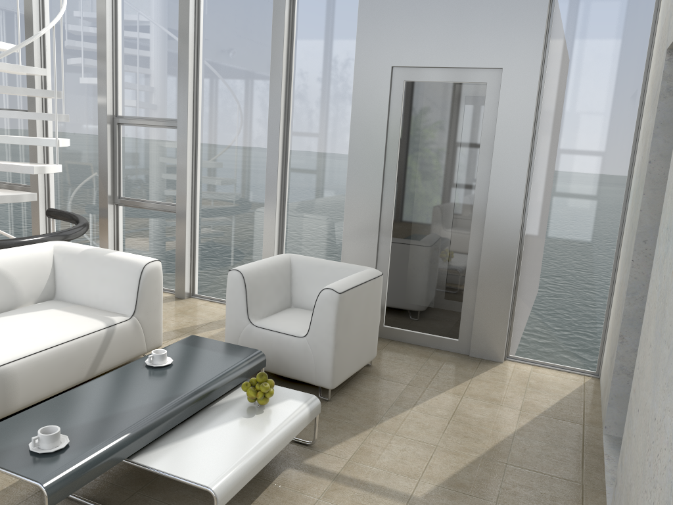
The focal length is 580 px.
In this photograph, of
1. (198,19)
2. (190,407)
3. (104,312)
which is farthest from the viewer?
(198,19)

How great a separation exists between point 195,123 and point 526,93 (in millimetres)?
2819

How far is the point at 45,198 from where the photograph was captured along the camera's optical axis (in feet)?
19.7

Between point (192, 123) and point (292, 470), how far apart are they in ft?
11.2

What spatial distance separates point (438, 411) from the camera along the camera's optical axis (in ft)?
11.4

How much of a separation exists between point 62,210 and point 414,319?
3564 millimetres

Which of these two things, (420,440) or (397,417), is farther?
(397,417)

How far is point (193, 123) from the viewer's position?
5163mm

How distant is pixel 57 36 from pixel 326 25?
9.41 feet

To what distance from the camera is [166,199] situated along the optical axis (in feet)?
17.9

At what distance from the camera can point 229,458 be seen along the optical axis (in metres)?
2.32

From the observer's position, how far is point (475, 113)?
4.16 m

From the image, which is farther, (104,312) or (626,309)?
(104,312)

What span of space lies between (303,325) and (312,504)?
1.33 m

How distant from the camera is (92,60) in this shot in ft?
18.2

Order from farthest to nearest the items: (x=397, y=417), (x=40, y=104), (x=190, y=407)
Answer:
(x=40, y=104) > (x=397, y=417) > (x=190, y=407)

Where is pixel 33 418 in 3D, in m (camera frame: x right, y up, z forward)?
(-1.20, -0.66, 2.31)

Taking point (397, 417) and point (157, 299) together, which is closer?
point (397, 417)

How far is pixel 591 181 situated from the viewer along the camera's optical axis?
4009 mm

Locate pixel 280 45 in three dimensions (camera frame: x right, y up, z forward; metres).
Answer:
(-0.45, 1.64, 4.64)

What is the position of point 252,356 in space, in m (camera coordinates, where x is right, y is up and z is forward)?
(-0.45, -0.56, 3.11)

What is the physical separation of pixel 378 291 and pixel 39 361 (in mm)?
2038

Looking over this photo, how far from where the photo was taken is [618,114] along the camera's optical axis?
3.88 meters
